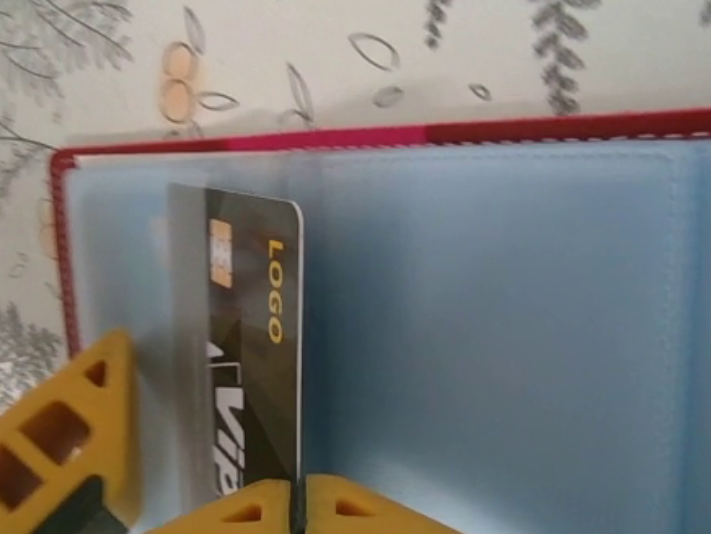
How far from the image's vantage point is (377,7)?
0.353 feet

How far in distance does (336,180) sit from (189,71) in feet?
0.141

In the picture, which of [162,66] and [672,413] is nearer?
[672,413]

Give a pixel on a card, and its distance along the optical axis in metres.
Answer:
[253,347], 0.102 metres

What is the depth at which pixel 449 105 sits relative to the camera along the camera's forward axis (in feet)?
0.342

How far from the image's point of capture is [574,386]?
9.3 centimetres

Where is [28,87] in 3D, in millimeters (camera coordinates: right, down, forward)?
(-86, -47, 162)

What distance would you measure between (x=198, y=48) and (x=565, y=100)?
7.4 cm

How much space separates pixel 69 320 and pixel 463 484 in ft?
0.375

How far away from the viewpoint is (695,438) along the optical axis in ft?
0.283

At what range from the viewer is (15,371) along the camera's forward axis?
18.9 cm

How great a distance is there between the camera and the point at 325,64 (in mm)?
115

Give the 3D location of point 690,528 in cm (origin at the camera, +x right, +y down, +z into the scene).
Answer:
(4.4, 3.5, 8.9)

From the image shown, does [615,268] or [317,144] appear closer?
[615,268]

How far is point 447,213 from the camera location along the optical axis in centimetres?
10.2

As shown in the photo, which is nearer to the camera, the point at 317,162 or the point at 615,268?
the point at 615,268

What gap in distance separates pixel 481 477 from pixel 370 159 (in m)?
0.055

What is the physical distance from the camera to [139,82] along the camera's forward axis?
14.0cm
